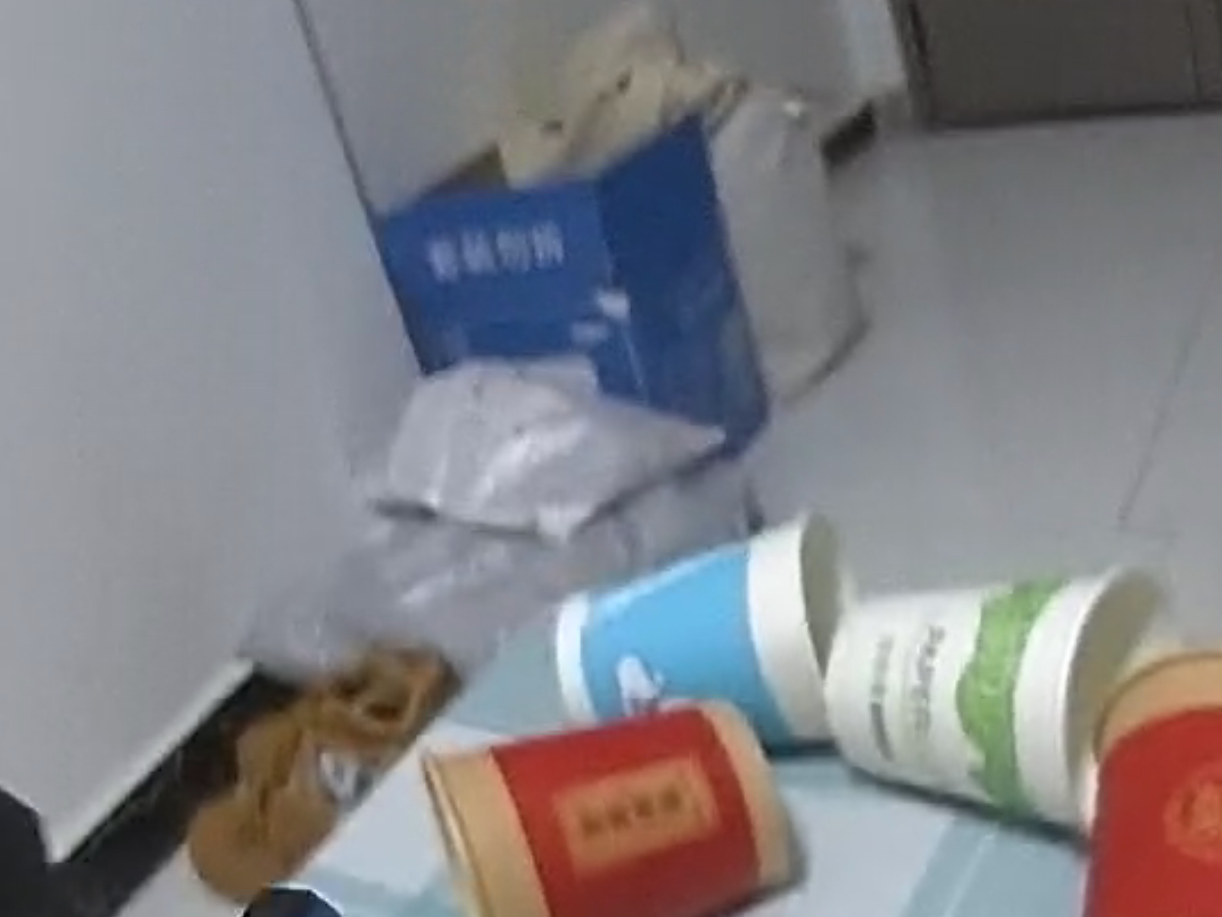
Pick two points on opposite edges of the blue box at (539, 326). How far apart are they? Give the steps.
Actual size ~ 34.4 cm
Opposite edges: (419, 357), (735, 278)
Size in the image = sqrt((735 - 419)**2 + (357 - 278)**2) = 326 px
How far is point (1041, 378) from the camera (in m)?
1.563
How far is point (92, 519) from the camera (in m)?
1.084
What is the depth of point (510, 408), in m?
1.318
